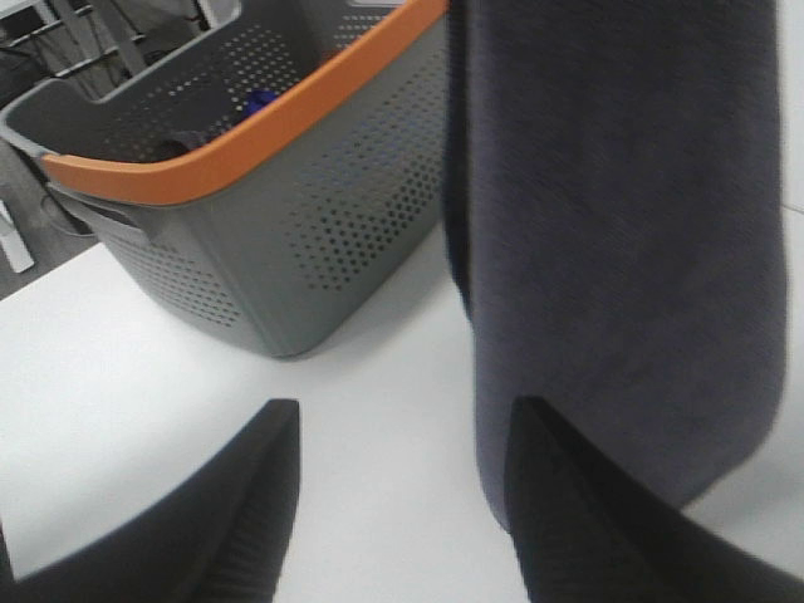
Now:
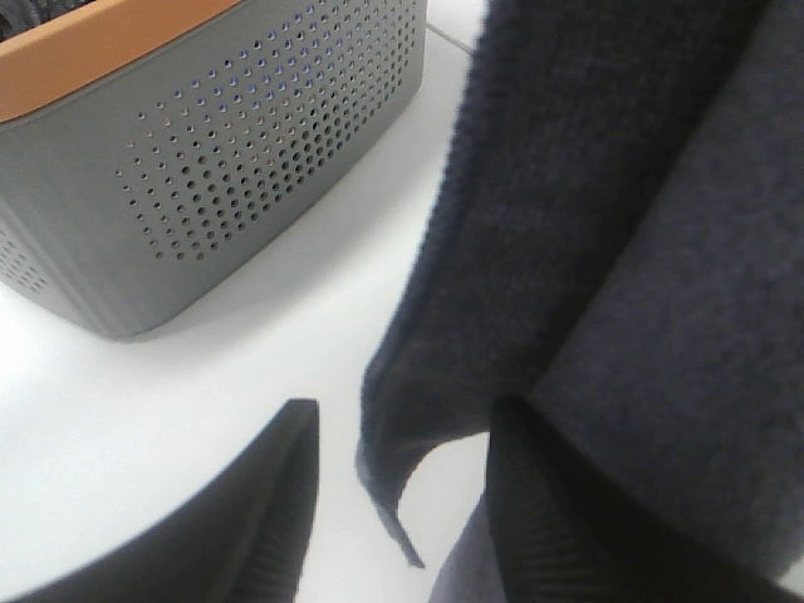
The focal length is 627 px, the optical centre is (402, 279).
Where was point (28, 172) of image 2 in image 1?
[231, 227]
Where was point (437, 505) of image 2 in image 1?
hidden
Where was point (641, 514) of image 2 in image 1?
on the gripper
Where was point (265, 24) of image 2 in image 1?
[368, 111]
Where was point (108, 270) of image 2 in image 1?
[279, 299]
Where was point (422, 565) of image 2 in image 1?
hidden
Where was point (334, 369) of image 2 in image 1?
[449, 360]
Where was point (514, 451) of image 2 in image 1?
on the gripper
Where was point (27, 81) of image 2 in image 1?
[231, 165]
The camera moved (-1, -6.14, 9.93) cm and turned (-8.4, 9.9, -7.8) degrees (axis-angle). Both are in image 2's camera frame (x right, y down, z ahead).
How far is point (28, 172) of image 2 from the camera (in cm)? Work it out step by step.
Same point in image 1: (231, 227)
Lens distortion: small
Corrected for the turn = (231, 227) rotated by (8.4, -9.9, 7.8) degrees = (117, 93)
Parallax in x = 117 − 28 = 89 px
Pixels from centre = 117 − 402 = -285 px
Depth = (focal length × move right − pixels from centre × move ahead) ÷ parallax = (627 × (-1) − (-285) × 9.93) ÷ 89 = (-627 − (-2830.05)) ÷ 89 = 2203.05 ÷ 89 = 24.8 cm
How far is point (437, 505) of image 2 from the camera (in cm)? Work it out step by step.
Same point in image 1: hidden, so can't triangulate
Depth ≈ 31.3 cm
